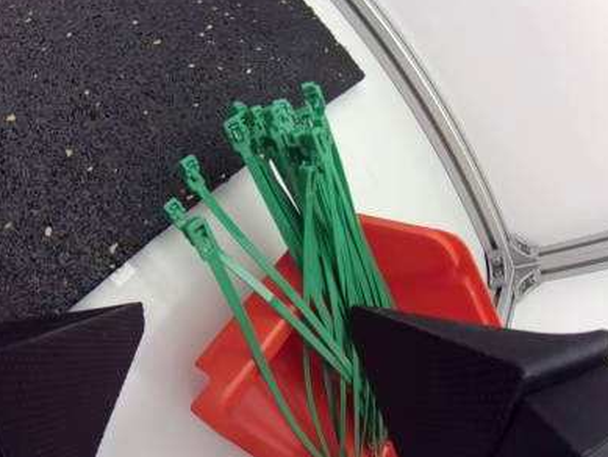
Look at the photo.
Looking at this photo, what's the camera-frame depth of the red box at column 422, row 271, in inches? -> 8.0 inches.
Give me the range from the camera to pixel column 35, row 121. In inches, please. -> 6.0 inches.
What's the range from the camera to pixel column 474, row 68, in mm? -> 395 millimeters.
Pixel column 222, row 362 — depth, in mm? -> 152 millimeters.
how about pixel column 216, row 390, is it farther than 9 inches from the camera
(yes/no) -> No.
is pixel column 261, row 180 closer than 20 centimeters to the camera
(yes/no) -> Yes.
